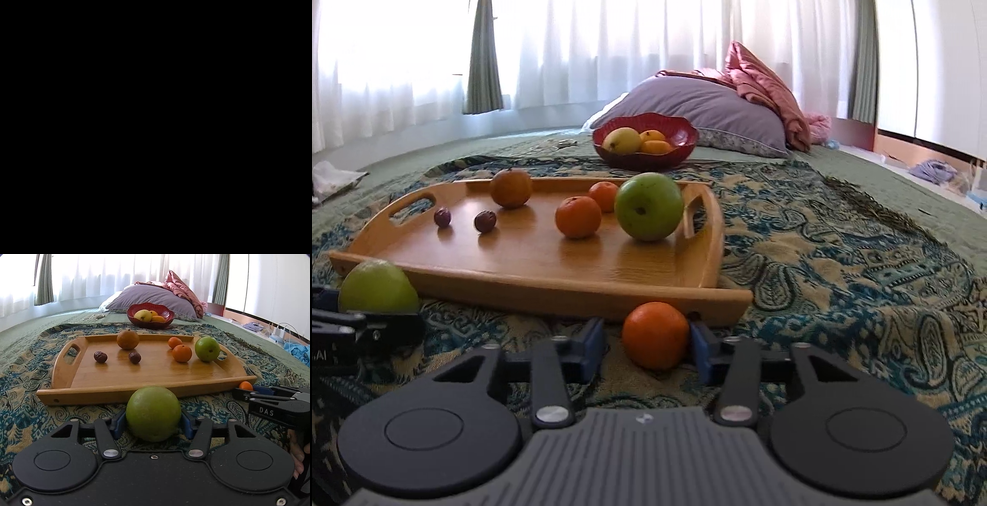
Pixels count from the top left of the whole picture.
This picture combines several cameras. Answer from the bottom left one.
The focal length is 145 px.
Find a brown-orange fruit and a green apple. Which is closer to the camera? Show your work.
Brown-orange fruit: pixel (128, 339), depth ≈ 30.9 cm
Green apple: pixel (153, 414), depth ≈ 11.5 cm
Compare the depths: 11.5 < 30.9
Closer: green apple
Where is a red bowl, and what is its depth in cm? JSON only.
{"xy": [155, 323], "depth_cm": 55.3}
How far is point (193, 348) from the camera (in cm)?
37.9
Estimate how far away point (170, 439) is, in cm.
14.3
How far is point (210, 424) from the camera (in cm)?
8.9
